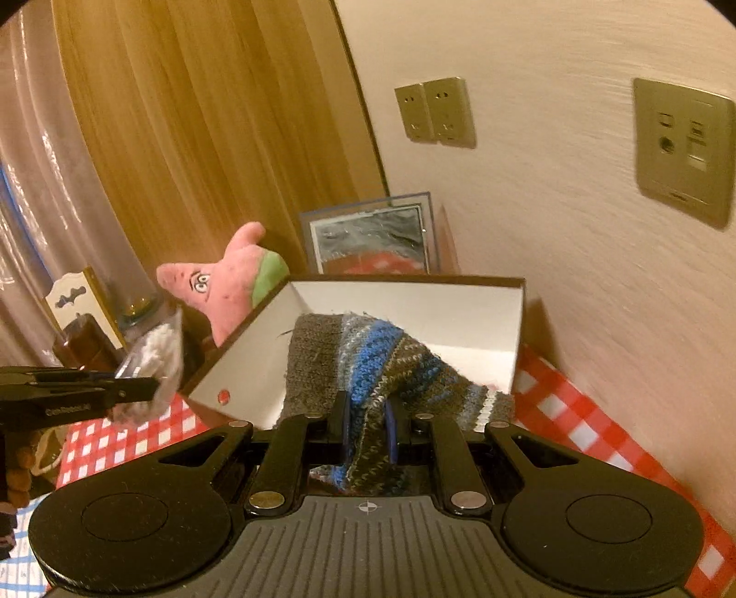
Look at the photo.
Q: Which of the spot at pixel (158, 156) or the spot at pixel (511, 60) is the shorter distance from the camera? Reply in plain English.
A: The spot at pixel (511, 60) is closer to the camera.
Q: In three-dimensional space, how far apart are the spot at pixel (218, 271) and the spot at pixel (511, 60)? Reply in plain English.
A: That's roughly 512 mm.
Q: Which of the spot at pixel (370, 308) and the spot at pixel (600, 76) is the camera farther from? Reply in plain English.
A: It's the spot at pixel (370, 308).
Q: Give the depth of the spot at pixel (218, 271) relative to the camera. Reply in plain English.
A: It's roughly 533 mm from the lens.
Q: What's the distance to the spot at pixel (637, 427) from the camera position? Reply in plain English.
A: It's 266 mm away.
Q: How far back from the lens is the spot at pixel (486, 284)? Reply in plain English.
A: That's 371 mm.
